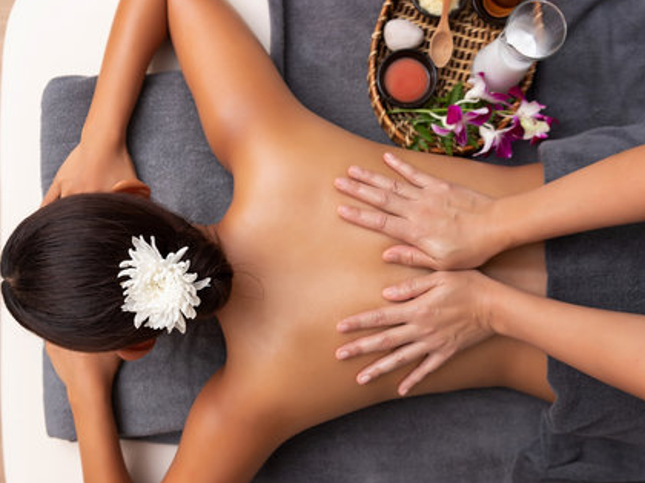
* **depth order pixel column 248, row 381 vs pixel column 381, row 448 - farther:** Pixel column 381, row 448.
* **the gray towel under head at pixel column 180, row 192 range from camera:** 73.5 cm.
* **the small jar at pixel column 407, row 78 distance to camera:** 70.5 cm.
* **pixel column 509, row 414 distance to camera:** 76.9 cm.
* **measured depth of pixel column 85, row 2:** 76.9 cm.
